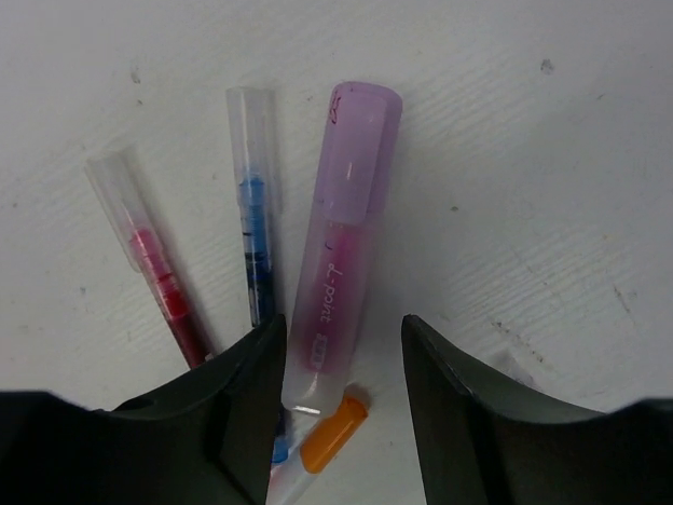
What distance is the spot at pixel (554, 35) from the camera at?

13.6 centimetres

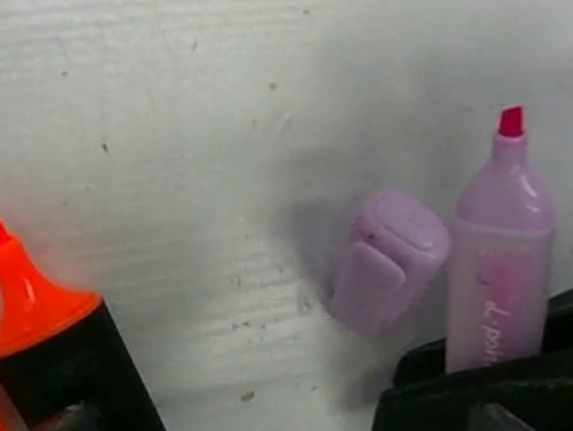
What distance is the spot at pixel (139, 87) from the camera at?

18.6 centimetres

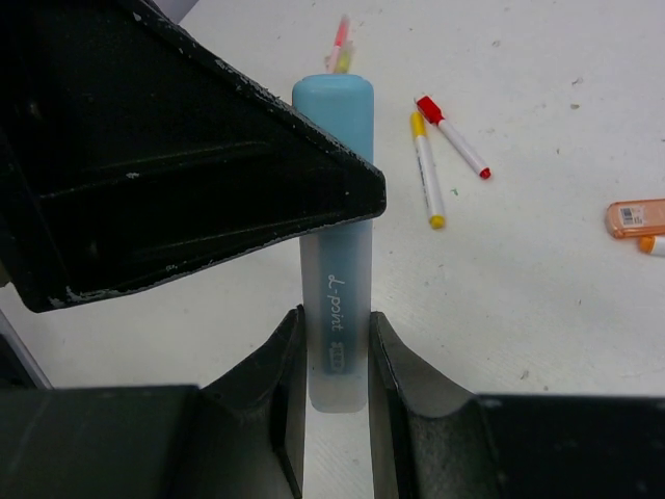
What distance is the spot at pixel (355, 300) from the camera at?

13.3 centimetres

